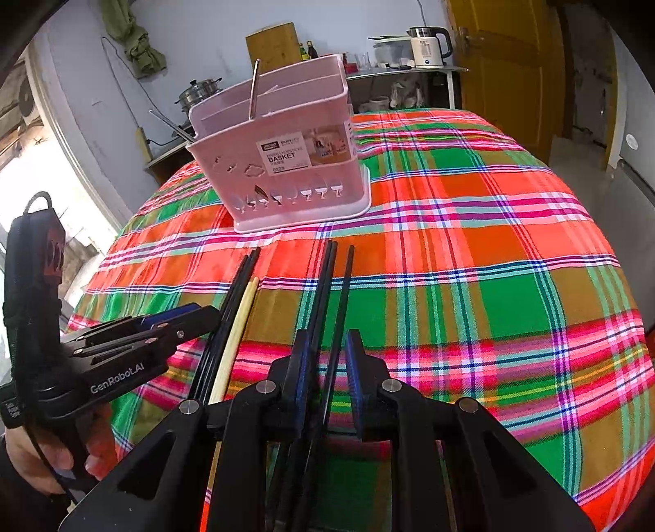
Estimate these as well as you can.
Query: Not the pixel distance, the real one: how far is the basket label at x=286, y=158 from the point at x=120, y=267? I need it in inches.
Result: 12.6 inches
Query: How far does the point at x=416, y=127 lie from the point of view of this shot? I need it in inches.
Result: 12.1 inches
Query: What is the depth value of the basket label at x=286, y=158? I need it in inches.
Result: 7.4 inches
